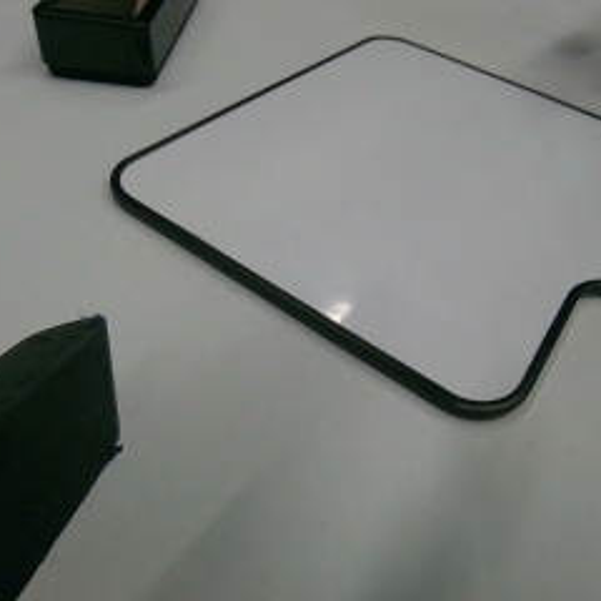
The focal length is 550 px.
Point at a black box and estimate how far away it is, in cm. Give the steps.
Position in the image: (106, 38)
Edge pixels: (41, 42), (174, 42)
Span in pixels = 174 − 41 = 133 px
Real span ≈ 5.9 cm
Depth = focal length × real span ÷ span in pixels = 550 × 5.9 ÷ 133 = 24.4 cm
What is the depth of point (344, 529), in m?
0.13
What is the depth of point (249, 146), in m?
0.22
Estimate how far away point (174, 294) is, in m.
0.17
